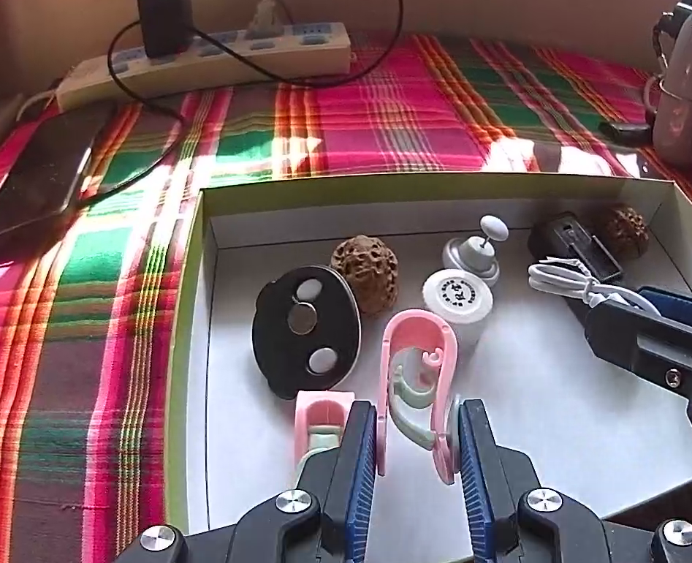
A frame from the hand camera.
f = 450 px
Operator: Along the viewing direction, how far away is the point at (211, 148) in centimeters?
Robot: around 26.3 cm
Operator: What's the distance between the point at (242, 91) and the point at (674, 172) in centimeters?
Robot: around 33.7 cm
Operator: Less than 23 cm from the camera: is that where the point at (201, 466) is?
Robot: yes
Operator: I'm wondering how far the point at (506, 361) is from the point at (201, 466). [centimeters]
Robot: around 11.7 cm
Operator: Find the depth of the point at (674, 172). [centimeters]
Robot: around 26.9 cm
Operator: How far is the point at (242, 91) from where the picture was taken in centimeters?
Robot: around 31.8 cm
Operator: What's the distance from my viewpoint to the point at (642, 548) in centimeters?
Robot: around 5.7 cm
